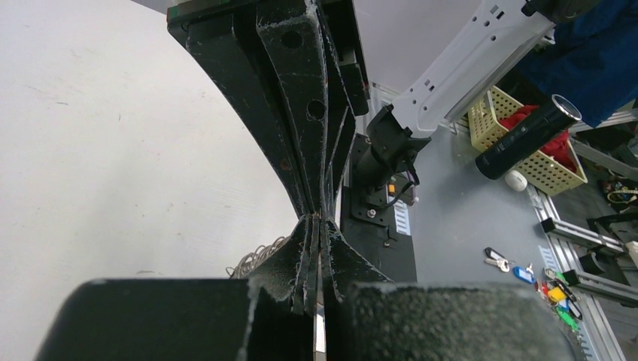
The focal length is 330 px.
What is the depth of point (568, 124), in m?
0.627
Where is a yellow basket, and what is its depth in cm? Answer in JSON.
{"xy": [552, 178], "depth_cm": 80.5}
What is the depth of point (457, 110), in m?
0.448
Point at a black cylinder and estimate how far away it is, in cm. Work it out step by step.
Location: (554, 116)
Edges: (517, 124), (536, 150)
Size in the image = √((536 - 517)² + (150 - 124)²) = 32 px
Real size ≈ 6.6 cm
Distance from the camera = focal length · real size / size in the image = 330 · 6.6 / 32 = 68.1 cm
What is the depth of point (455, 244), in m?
0.591
